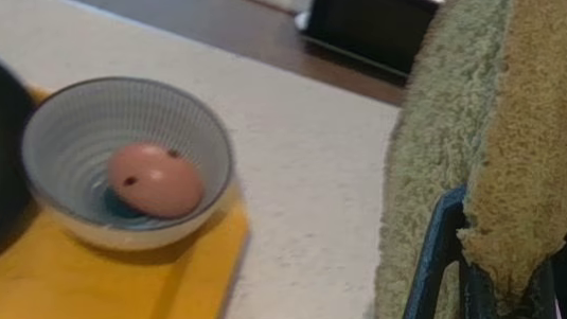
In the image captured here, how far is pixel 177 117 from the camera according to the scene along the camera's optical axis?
1.528ft

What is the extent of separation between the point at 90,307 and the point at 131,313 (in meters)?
0.02

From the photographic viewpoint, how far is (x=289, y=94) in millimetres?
573

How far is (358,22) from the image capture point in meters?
1.80

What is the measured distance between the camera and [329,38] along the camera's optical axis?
6.107 feet

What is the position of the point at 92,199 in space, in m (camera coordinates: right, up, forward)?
(-0.112, -0.026, 0.448)

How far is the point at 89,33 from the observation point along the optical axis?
1.851ft

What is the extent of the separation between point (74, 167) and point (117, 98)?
5.1 centimetres

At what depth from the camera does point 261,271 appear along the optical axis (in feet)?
1.53

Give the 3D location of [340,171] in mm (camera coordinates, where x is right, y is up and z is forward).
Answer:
(45, -9, 535)

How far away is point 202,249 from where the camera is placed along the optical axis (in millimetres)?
434

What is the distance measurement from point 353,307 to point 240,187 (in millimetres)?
119

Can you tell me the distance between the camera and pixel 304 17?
188.2 cm

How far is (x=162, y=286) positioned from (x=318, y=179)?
0.14 meters

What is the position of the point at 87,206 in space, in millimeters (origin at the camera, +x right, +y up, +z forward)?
(-114, -29, 440)

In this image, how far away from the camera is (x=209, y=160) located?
45.0 centimetres

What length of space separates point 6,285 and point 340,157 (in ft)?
0.80

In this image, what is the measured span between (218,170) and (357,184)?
129 mm
